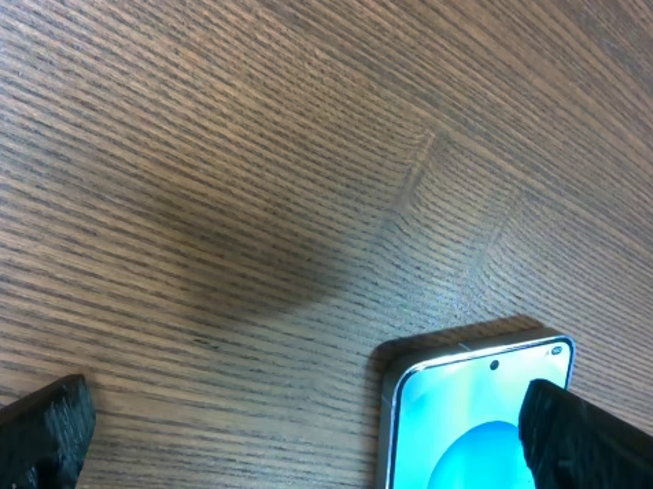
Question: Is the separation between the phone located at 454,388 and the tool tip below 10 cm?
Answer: Yes

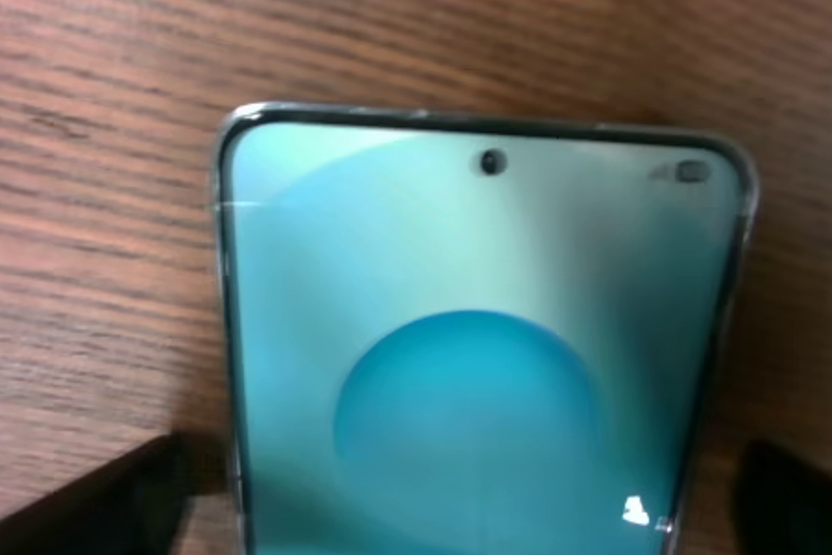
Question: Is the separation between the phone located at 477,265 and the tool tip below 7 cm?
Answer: Yes

